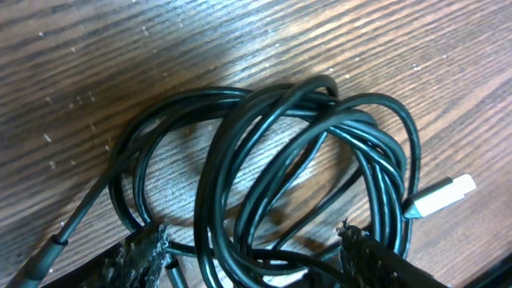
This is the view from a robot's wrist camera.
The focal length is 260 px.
Operator: In this wrist-cam shot, is the flat silver-tipped plug on the left or the right side of the fingers?
Robot: right
Operator: Quick check: fingertips to the flat silver-tipped plug, along the approach axis, how far?
Robot: 2.5 centimetres
